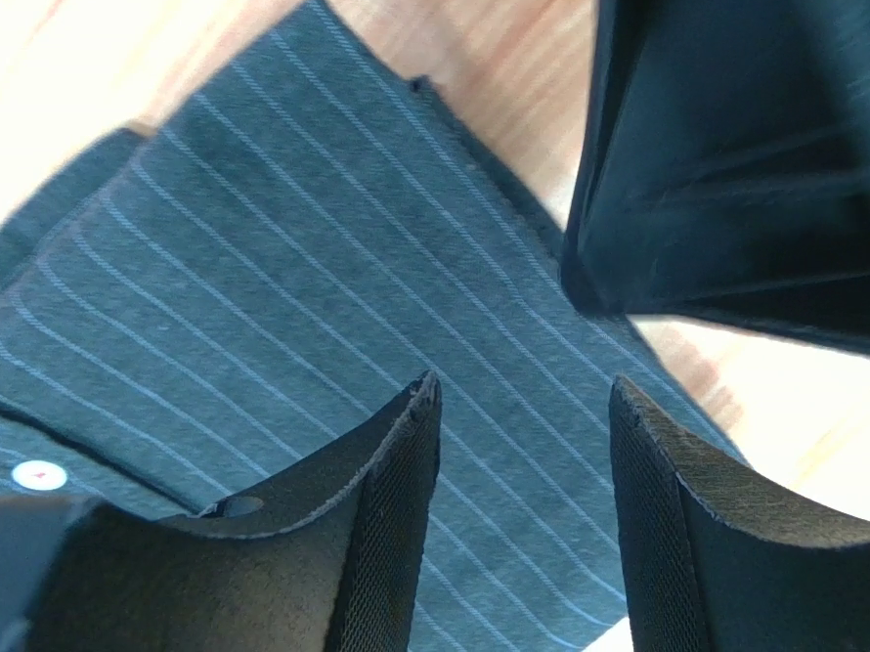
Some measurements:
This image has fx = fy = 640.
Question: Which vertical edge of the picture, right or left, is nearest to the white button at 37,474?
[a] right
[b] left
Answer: [b]

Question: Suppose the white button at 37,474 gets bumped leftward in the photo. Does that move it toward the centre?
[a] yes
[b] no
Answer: [b]

